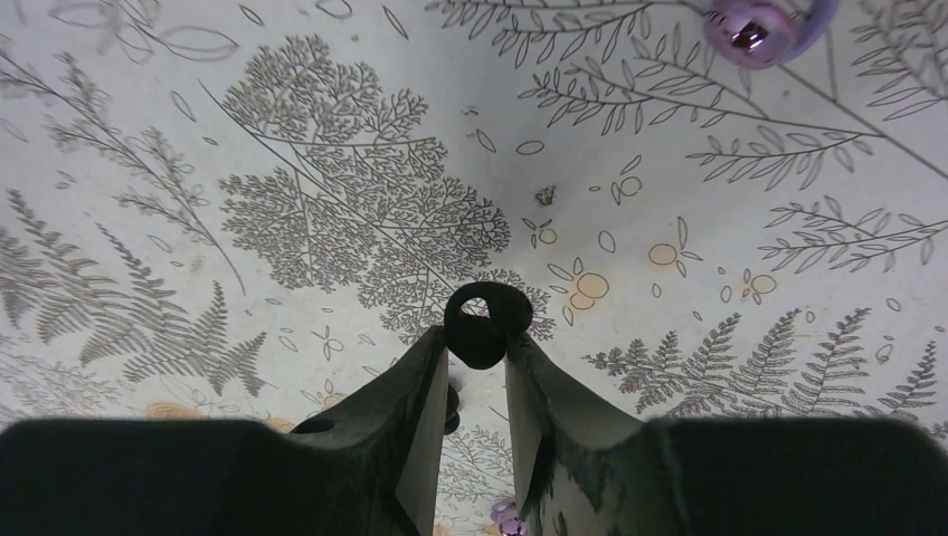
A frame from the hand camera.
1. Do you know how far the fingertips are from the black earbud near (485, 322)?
0.5 cm
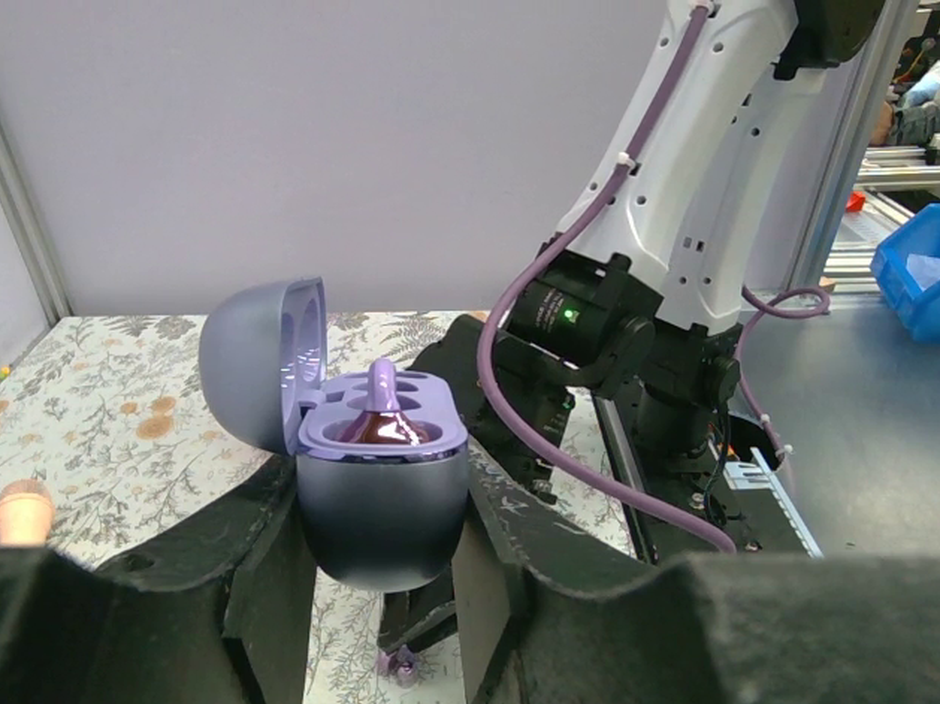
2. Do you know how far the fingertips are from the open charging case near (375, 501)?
4.3 cm
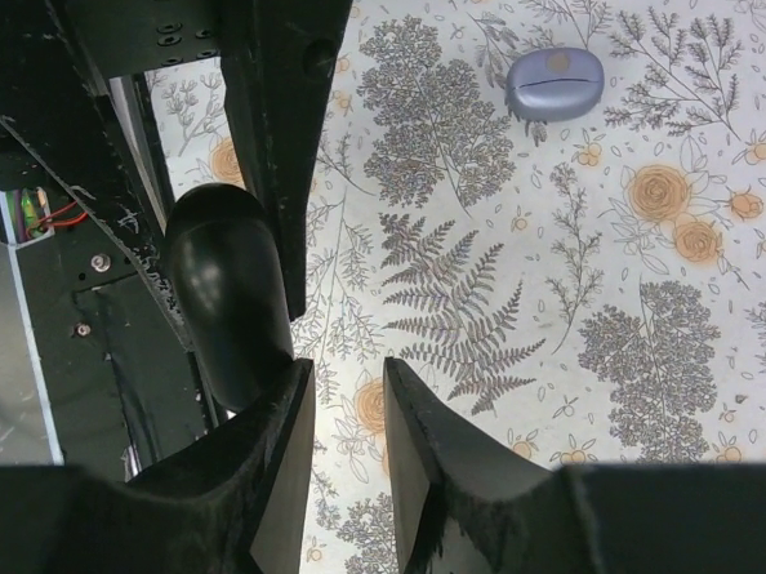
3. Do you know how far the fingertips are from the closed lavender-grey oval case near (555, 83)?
30.7 cm
